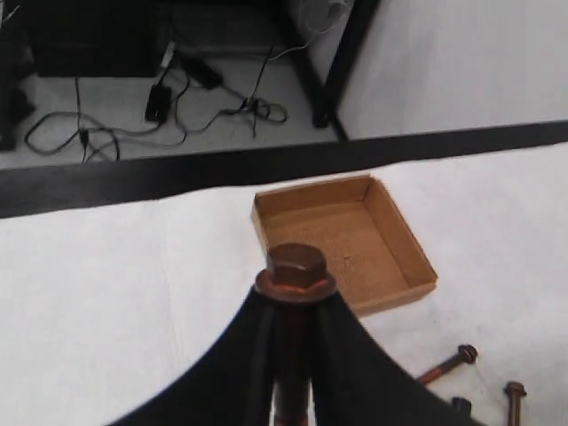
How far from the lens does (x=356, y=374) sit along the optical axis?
7.5 cm

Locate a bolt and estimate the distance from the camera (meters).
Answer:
(295, 266), 0.103 meters

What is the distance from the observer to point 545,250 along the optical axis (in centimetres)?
56.5

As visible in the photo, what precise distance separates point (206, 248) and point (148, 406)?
1.386 feet

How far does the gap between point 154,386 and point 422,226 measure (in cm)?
35.5

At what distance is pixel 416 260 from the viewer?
1.596 ft

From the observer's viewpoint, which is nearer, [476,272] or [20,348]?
[20,348]

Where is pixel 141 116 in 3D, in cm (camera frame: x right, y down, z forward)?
(-53.6, -29.0, 164.5)

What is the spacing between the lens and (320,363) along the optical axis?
0.305 feet

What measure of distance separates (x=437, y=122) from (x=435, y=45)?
0.666ft

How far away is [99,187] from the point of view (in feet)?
1.662

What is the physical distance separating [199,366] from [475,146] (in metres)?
0.670

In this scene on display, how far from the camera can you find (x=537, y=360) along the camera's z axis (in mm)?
468

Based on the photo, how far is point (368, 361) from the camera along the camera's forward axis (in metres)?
0.079

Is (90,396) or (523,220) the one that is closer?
(90,396)

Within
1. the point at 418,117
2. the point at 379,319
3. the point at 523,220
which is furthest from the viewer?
the point at 418,117

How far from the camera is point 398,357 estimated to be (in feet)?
1.455

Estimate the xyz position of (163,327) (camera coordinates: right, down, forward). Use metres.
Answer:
(-0.116, 0.127, 0.422)
